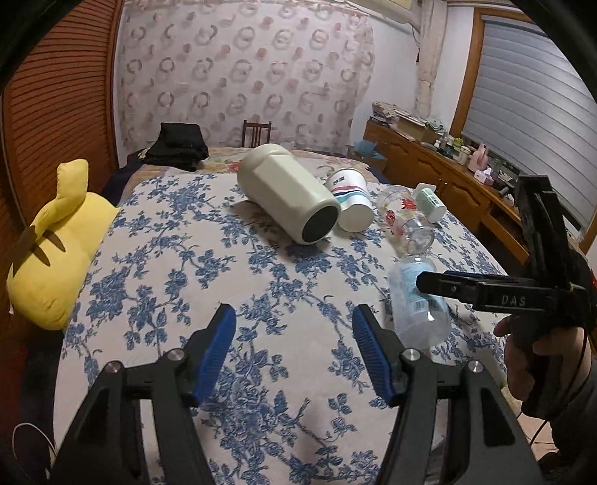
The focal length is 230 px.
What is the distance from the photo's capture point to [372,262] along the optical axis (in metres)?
0.279

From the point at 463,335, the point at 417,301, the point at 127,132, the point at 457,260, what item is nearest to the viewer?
the point at 417,301

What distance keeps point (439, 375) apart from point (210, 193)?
360 millimetres

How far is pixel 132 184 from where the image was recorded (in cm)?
73.3

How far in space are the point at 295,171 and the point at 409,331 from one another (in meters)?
0.210

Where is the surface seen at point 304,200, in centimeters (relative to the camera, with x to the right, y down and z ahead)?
(0.6, -4.4, 24.2)

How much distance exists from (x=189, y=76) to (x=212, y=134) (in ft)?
1.930

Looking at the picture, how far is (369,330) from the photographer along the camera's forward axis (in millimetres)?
92

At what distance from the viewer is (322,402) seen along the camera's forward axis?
0.466 ft

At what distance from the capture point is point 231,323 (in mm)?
109

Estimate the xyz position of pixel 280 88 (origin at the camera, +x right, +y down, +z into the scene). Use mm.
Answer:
(-148, -1326, 1673)

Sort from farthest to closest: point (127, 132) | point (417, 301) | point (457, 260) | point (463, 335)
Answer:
point (127, 132)
point (457, 260)
point (463, 335)
point (417, 301)

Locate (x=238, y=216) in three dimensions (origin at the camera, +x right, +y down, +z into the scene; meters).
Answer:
(-0.082, -0.035, 0.306)

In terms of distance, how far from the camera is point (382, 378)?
0.228ft

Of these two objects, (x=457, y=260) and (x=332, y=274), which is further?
(x=457, y=260)

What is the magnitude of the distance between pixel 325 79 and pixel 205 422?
2243 millimetres

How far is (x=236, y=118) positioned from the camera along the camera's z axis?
1747mm

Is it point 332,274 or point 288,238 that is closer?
point 332,274

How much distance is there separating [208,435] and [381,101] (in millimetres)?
2568

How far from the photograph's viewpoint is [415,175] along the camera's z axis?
5.111 feet

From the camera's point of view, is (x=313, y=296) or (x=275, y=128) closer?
(x=313, y=296)

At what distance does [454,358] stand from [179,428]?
0.824 feet

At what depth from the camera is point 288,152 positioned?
29.9 centimetres
